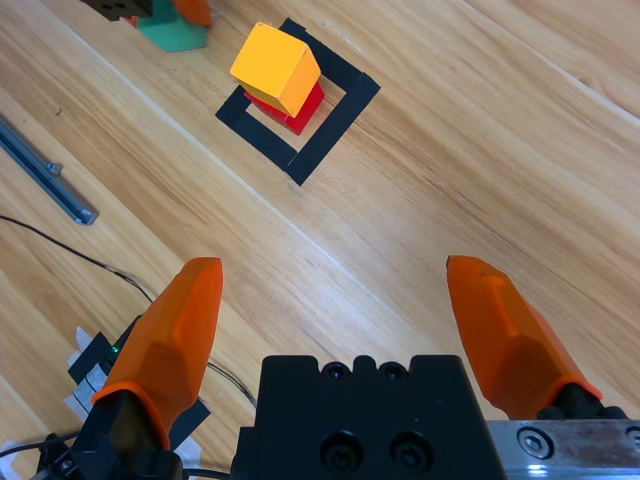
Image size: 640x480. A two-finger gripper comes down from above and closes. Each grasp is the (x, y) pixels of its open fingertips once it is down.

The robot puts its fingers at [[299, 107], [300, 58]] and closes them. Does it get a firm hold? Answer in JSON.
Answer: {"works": false, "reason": "too_narrow"}

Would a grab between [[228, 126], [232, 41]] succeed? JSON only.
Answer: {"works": false, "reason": "slips"}

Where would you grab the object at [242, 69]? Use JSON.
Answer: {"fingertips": [[240, 42], [325, 121]]}

